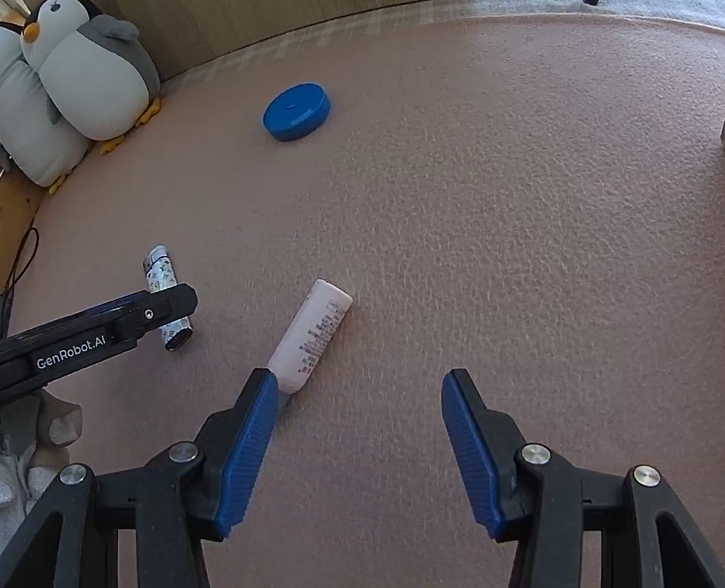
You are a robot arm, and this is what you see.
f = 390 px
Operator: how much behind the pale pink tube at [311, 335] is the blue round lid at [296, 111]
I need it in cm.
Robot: Something like 7.0 centimetres.
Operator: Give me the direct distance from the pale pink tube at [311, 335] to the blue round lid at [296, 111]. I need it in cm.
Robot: About 16.4 centimetres.
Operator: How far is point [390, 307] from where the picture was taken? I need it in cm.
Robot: Its depth is about 18.6 centimetres.
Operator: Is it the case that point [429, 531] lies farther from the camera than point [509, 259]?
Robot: No
